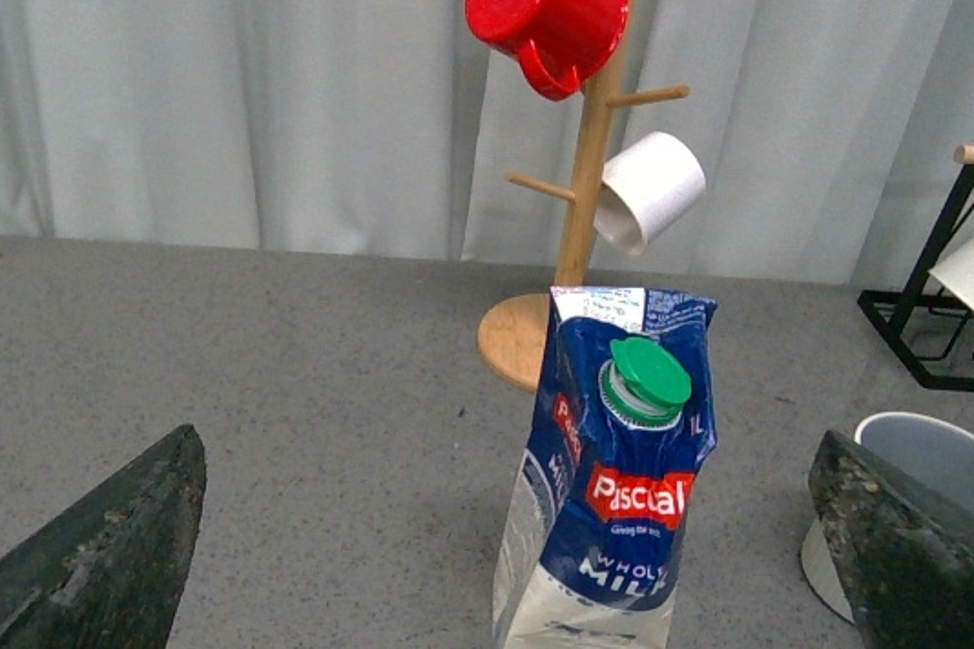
**The red mug located at 548,8: lateral and vertical shift needed to align the TCP (millimetres)? Just the number. Positive means right and down.**
(51, -18)

**is the gripper right of the cup located at 652,181
Answer yes or no.**
No

**Distance the end effector must still advance to draw level with the cup located at 652,181 (millimetres)? Just the number.**
414

**How far does the hand have to reach forward to get level with the red mug located at 548,8 (millimetres)? Just the number.**
342

